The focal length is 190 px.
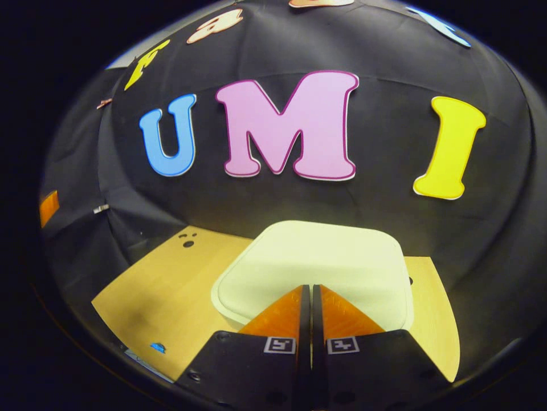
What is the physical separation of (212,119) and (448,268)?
0.93 m

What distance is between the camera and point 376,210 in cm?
39.9

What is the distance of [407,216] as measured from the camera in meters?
0.37

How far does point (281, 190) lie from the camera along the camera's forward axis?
471 mm

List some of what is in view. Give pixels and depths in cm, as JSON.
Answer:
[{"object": "wooden desktop", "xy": [167, 290], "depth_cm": 45.4}]

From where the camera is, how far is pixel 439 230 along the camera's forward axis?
34.0 centimetres

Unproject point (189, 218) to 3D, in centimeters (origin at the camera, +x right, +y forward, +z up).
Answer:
(-37.4, 74.4, -5.9)

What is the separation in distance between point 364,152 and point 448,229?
34.8 cm

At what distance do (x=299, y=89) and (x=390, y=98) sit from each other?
7.33 inches

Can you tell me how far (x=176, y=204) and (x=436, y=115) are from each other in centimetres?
90.1

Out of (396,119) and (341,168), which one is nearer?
(396,119)

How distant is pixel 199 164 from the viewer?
52.6cm

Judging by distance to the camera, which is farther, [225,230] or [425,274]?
[225,230]

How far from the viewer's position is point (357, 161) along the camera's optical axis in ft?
1.15

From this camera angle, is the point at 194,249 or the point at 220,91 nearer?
the point at 220,91

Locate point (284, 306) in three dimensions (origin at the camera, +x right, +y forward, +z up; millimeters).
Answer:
(4, 109, -79)

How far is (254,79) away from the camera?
0.33 meters

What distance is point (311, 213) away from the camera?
481mm
